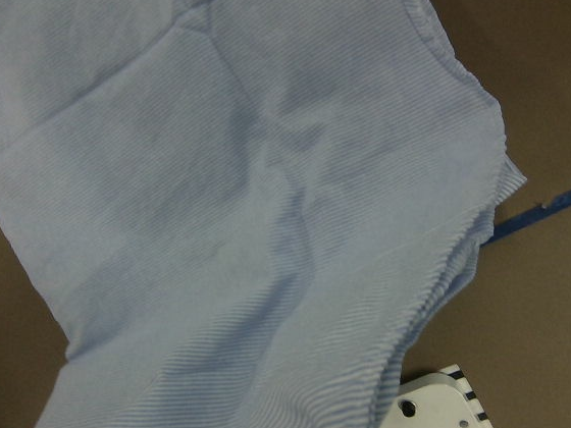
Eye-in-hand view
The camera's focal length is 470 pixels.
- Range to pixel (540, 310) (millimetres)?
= 328
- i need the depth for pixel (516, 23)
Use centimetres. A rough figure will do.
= 29
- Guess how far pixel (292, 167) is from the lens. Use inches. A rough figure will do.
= 12
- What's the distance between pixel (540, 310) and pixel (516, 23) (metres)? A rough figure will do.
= 0.19
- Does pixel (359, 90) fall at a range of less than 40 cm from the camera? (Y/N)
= Y
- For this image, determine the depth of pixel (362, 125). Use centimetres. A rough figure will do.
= 30
